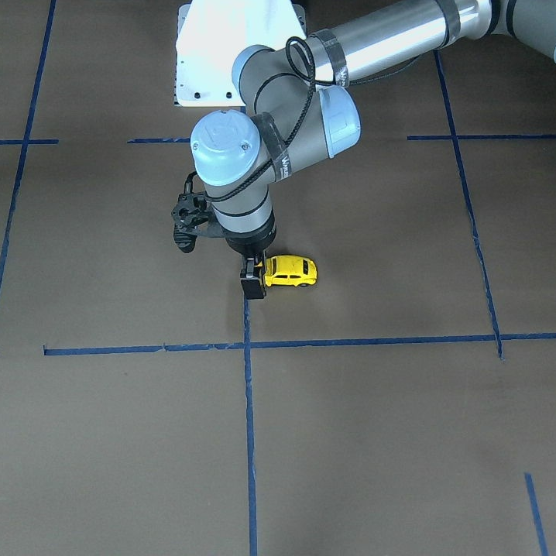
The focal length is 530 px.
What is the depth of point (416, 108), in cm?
105.1
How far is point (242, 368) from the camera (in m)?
0.818
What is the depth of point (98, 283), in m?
0.866
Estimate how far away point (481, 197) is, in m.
0.968
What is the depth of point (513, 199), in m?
0.967
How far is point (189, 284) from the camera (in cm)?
87.6
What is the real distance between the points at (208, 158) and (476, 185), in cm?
59.4
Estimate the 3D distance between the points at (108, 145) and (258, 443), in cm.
59.6
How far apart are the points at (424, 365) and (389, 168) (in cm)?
37.0
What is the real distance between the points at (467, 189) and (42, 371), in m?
0.778
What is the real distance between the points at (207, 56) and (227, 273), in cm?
46.8
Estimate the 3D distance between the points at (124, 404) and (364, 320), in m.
0.390
